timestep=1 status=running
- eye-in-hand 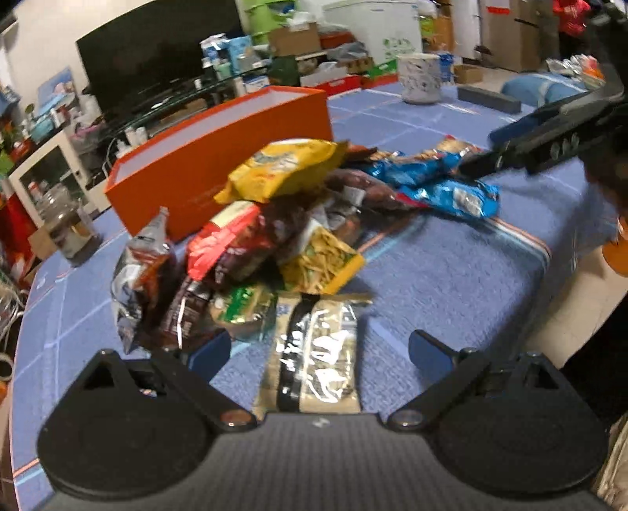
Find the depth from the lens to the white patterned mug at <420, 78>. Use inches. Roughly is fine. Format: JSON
{"estimate_in": 19}

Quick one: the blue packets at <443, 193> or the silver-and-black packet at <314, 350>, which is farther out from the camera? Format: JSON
{"estimate": "blue packets"}

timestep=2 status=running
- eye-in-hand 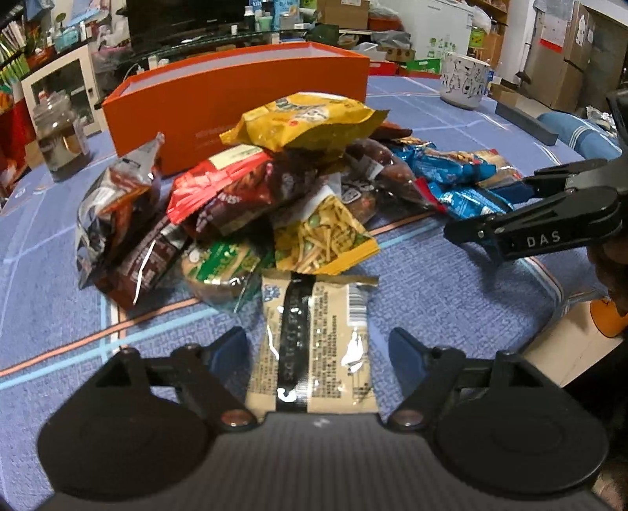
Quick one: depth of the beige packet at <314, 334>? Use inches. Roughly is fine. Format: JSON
{"estimate_in": 6}

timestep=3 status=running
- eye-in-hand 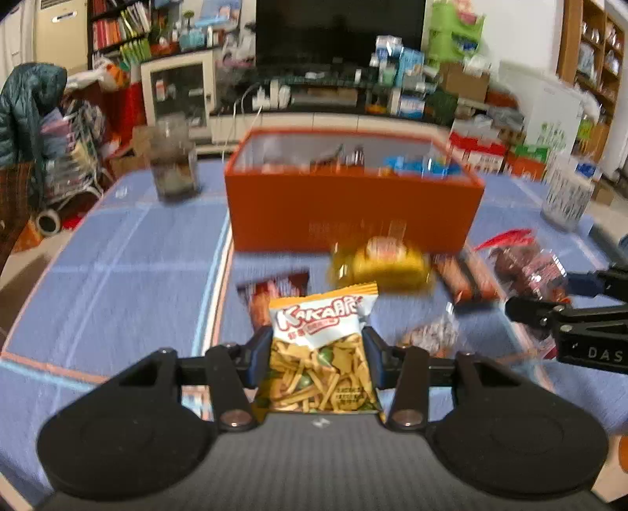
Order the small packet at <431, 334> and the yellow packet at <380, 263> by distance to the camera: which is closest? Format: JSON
{"estimate": "small packet"}

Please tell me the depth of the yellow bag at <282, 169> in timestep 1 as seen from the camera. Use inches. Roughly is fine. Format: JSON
{"estimate_in": 8}

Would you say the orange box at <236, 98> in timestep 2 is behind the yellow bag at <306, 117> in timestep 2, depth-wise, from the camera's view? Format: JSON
{"estimate": true}

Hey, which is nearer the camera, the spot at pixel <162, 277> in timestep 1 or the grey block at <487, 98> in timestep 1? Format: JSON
{"estimate": "spot at pixel <162, 277> in timestep 1"}

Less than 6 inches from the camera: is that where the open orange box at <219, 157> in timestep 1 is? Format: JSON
{"estimate": false}

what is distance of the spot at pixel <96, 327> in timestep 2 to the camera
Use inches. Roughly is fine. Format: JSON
{"estimate_in": 6}

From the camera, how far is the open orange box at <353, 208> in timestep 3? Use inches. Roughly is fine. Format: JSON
{"estimate_in": 12}

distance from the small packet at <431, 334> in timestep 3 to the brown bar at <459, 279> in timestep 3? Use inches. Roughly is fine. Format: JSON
{"estimate_in": 3}

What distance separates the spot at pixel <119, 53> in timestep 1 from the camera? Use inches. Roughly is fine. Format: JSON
{"estimate_in": 41}

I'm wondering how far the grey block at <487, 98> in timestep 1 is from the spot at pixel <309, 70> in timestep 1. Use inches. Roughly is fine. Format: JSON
{"estimate_in": 55}

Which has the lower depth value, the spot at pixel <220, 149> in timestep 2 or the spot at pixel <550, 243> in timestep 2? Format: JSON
{"estimate": "spot at pixel <550, 243> in timestep 2"}

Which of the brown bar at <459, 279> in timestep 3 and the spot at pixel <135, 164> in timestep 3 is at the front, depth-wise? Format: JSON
{"estimate": "brown bar at <459, 279> in timestep 3"}

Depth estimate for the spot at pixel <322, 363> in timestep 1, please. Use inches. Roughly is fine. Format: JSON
{"estimate_in": 6}

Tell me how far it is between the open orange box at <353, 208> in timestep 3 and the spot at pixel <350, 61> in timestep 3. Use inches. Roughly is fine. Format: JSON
{"estimate_in": 64}

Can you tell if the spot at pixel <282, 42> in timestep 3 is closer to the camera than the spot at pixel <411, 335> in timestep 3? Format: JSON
{"estimate": false}

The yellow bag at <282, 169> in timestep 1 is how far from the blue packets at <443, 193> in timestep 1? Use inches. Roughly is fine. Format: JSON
{"estimate_in": 6}

